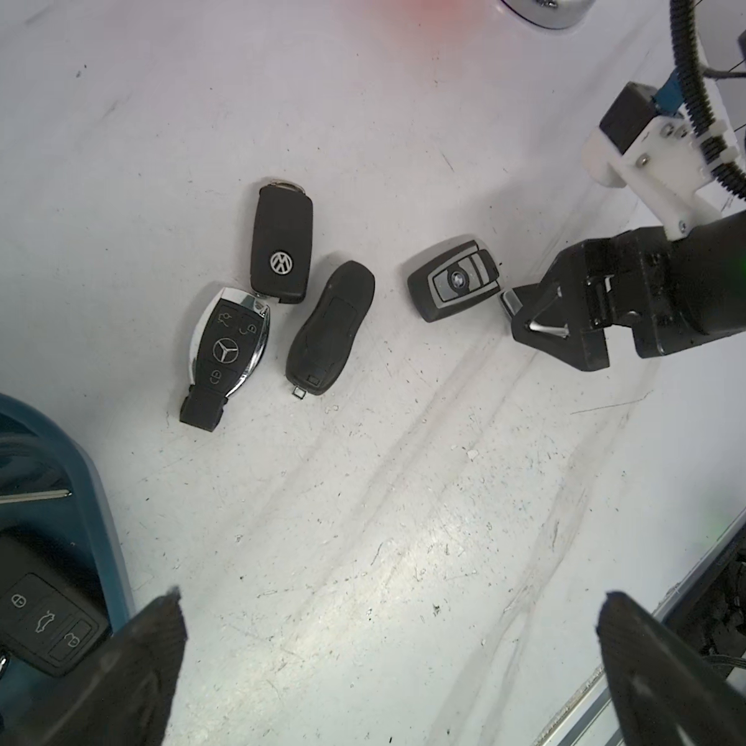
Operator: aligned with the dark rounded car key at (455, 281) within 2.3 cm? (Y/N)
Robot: N
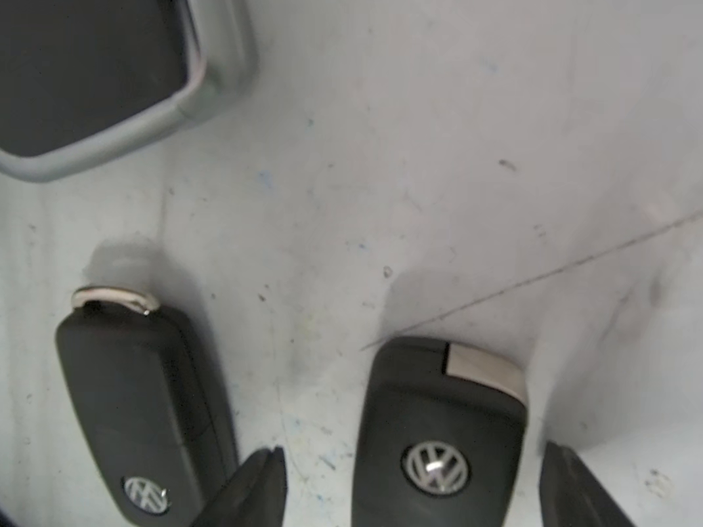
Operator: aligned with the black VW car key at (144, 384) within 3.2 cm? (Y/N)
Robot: N
